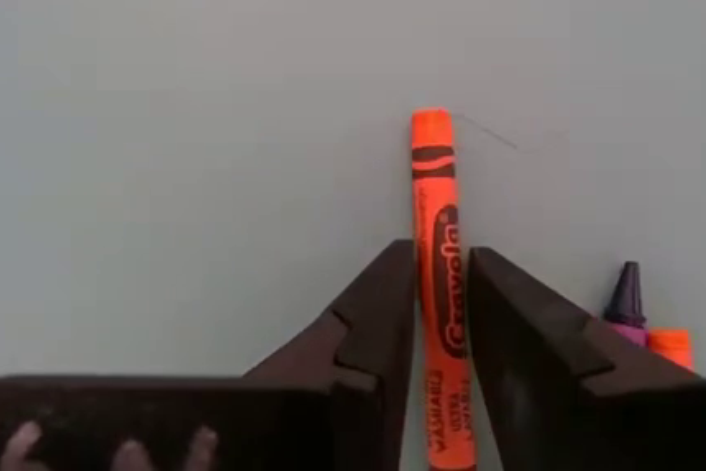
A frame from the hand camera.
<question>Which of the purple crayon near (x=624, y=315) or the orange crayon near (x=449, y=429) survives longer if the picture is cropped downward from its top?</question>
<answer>The orange crayon.</answer>
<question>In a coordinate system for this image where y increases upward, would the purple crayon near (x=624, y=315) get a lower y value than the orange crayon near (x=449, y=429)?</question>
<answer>No.</answer>
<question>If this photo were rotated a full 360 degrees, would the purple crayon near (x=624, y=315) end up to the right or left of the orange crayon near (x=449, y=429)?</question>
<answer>Right.</answer>
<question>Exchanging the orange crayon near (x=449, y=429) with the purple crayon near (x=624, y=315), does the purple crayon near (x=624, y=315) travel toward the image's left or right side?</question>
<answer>Left.</answer>
